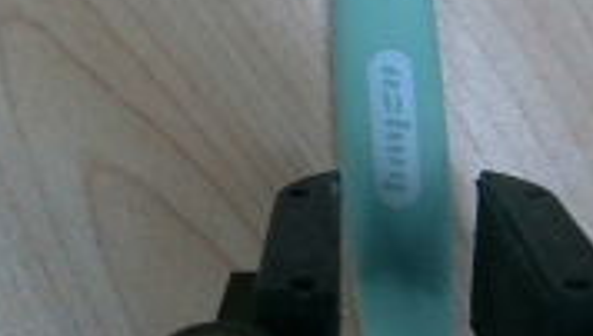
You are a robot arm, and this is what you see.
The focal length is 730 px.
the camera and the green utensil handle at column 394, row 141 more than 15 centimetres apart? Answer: No
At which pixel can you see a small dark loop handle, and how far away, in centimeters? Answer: I don't see any small dark loop handle in this image.
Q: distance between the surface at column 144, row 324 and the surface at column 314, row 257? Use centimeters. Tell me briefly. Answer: The distance is about 5.5 centimetres.
